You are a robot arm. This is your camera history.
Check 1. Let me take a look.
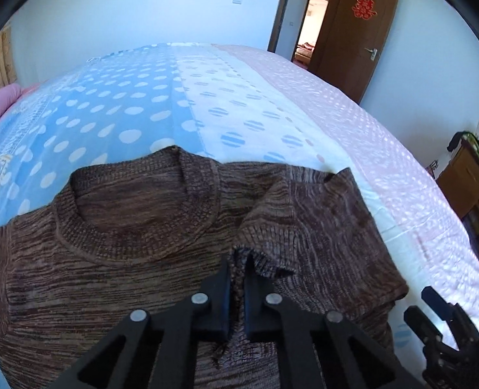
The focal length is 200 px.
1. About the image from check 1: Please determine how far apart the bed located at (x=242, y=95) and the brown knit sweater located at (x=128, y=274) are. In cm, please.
35.2
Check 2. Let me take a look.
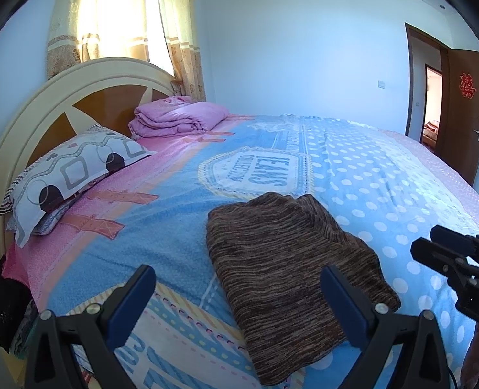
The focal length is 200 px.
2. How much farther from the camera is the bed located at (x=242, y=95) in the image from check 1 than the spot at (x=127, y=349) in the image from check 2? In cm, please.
20.6
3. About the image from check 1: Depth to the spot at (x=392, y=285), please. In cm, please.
13.1
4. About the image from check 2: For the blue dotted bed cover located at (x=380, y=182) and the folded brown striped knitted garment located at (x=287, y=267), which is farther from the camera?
blue dotted bed cover
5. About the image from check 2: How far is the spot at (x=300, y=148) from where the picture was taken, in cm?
68.3
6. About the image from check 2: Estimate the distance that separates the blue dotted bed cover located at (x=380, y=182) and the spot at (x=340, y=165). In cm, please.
14.5
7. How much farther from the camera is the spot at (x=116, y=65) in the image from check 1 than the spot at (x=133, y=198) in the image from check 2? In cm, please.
7.3
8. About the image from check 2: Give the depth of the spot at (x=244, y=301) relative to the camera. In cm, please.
17.9
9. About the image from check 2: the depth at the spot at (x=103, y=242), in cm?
29.4
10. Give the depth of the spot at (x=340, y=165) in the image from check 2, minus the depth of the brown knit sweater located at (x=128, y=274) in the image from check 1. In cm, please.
44.4
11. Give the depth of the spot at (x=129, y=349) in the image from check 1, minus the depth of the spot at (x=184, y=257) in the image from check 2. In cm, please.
-23.5
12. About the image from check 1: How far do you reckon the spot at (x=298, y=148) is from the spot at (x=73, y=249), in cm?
28.7
